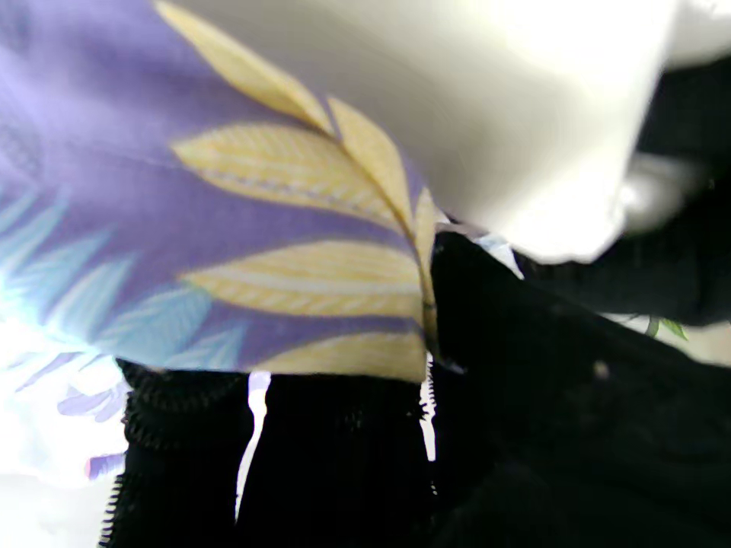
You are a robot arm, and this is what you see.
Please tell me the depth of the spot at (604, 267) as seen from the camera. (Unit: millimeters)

116 millimeters

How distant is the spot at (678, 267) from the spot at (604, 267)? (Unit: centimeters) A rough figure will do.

2 centimeters

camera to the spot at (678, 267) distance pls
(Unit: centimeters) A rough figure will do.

11 centimeters

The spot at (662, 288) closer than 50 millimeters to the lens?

no

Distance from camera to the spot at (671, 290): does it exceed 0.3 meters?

no

